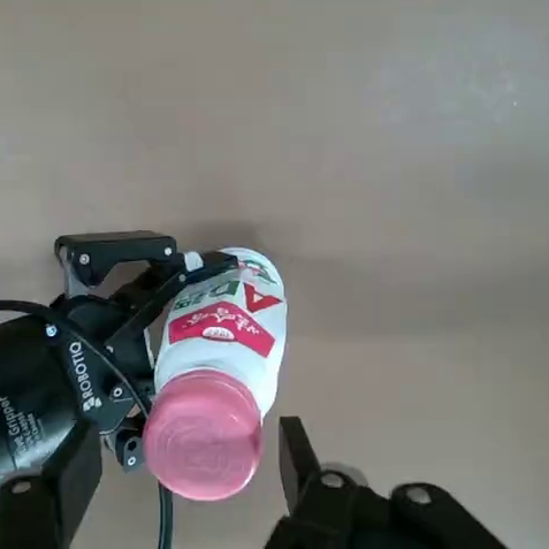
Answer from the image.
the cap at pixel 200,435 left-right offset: 0.3 cm right.
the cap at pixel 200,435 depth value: 14.6 cm.
